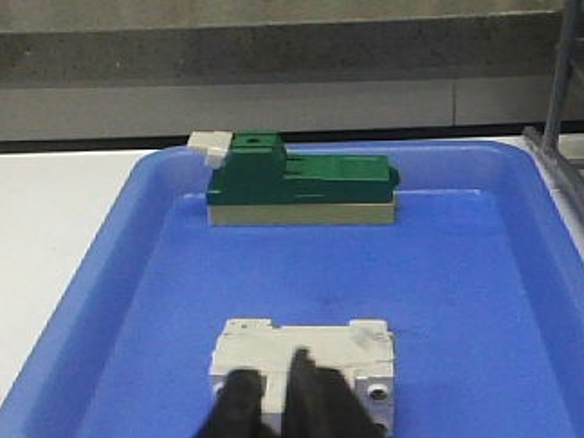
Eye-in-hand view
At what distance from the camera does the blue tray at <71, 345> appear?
I'd estimate 40.8 cm.
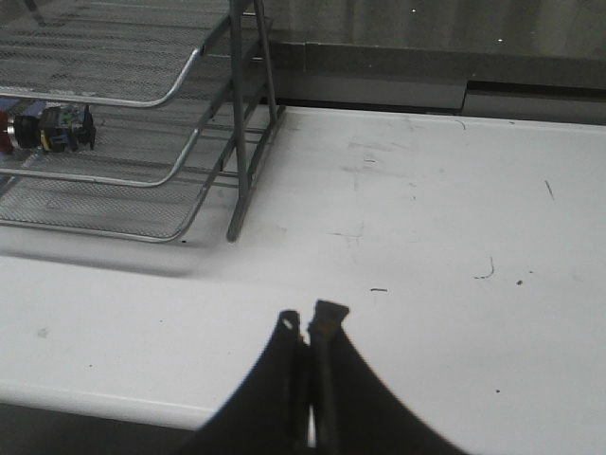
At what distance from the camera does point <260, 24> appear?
I'd estimate 51.4 cm.
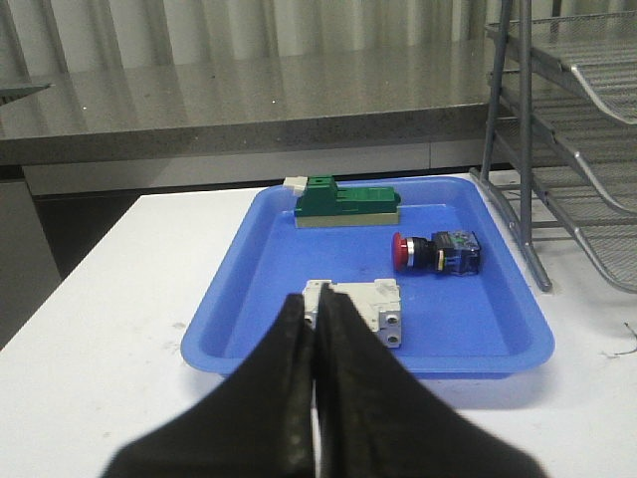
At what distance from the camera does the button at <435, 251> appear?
I'd estimate 44.9 cm.
